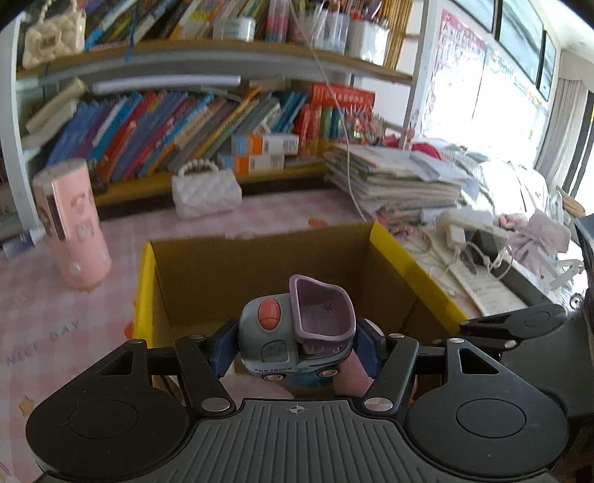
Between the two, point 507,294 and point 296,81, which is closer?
point 507,294

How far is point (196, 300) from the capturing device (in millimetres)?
271

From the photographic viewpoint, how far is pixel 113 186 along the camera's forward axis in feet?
1.575

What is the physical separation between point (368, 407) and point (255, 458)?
0.030 meters

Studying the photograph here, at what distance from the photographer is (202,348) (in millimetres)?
97

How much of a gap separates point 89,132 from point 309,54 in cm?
47.8

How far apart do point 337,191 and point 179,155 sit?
1.247 feet

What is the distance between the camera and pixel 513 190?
1.426 meters

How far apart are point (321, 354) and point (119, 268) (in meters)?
0.359

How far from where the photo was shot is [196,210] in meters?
0.463

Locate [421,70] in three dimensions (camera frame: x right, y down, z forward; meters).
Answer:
(0.328, -0.498, 0.565)

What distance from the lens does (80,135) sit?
391 millimetres

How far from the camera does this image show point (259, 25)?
0.426 metres

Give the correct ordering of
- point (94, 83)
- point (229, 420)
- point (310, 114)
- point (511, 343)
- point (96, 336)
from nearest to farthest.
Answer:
point (229, 420), point (511, 343), point (96, 336), point (94, 83), point (310, 114)

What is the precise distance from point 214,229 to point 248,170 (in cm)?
18.8

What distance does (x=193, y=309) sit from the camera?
278mm

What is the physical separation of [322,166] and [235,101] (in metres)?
0.268

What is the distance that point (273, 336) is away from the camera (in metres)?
0.117

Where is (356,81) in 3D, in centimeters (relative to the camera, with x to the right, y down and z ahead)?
(20.1, -60.2, 80.0)

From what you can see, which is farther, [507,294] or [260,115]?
[260,115]

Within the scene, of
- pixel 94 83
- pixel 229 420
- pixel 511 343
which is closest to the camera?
pixel 229 420

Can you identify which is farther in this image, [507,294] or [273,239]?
[507,294]

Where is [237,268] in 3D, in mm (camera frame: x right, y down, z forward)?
(-59, 11, 265)
